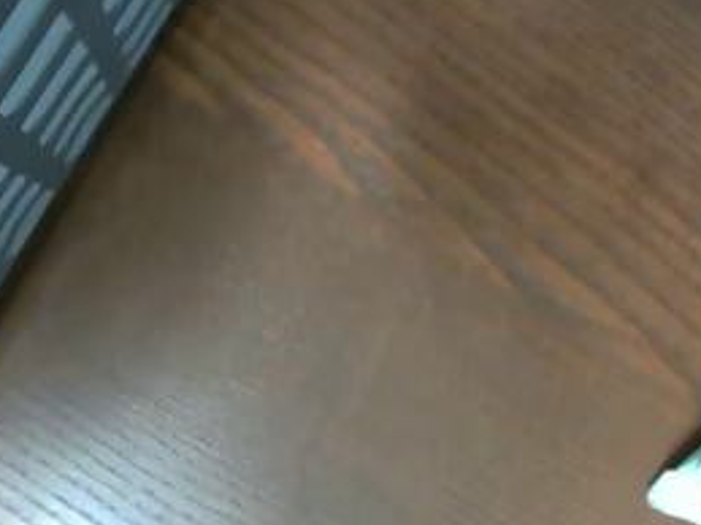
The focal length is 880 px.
What distance is the point at [87, 69] from the camera at? I need it in millimeters. Roughly is fine. Format: JSON
Answer:
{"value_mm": 259}
Verify: the point at [304, 336] has smaller depth from the camera than the point at [36, 9]. Format: JSON
Answer:
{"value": false}
Give me the depth of the point at [274, 28]. I need it in millimeters. Roughly is fine. Format: JSON
Answer:
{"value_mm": 358}
Judging from the image, how far is the point at [201, 510] from the point at [304, 336]? I need it in millimeters. Roughly is fine. Format: JSON
Answer:
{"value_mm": 78}
depth of the point at [231, 152]
I need it in millimeters. Roughly is fine. Format: JSON
Answer:
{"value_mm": 353}
Is the point at [231, 439] less than 700mm out from the lens? Format: JSON
Answer:
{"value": true}
Depth of the point at [201, 510] from the viewer? I need it in millimeters. Roughly is fine. Format: JSON
Answer:
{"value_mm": 342}
